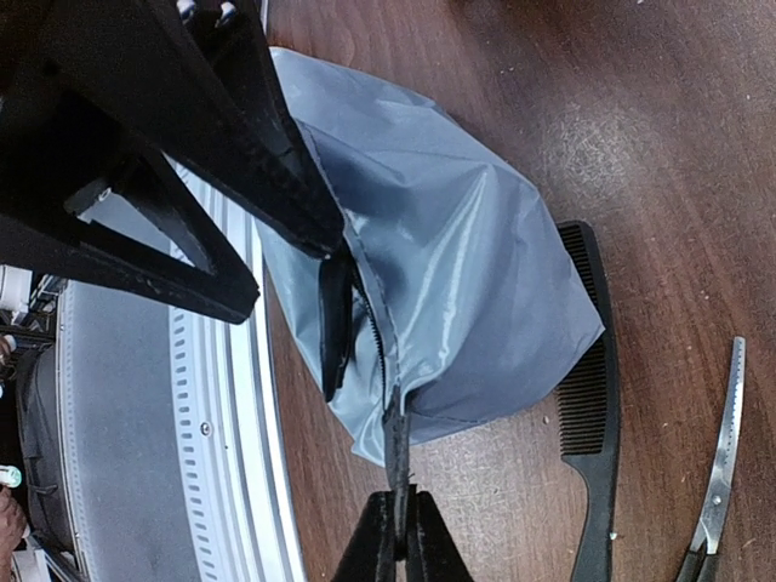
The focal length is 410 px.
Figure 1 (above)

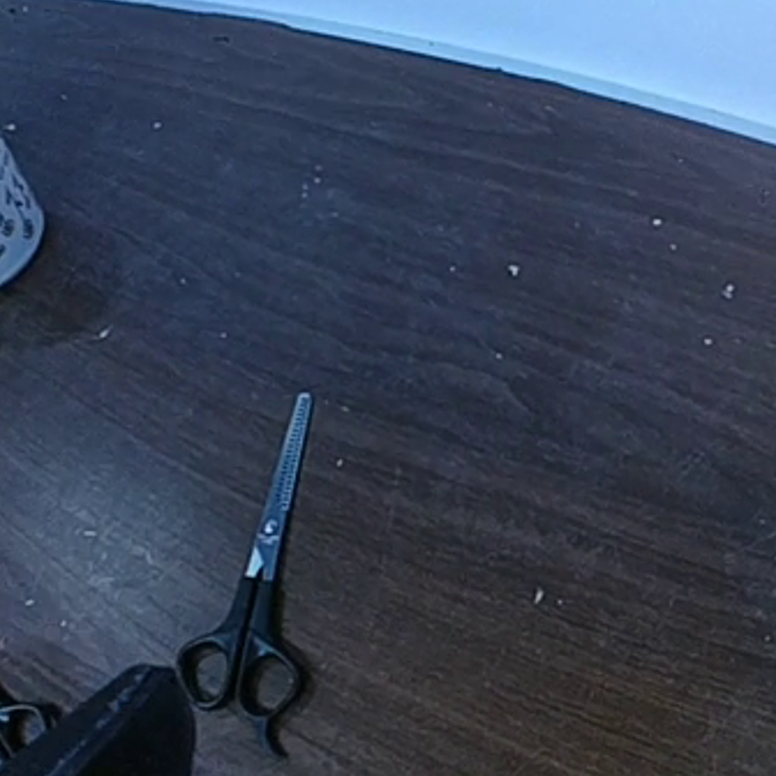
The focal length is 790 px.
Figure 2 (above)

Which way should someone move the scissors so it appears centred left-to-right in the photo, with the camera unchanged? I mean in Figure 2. Right
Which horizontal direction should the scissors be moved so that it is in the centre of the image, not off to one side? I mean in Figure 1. Left
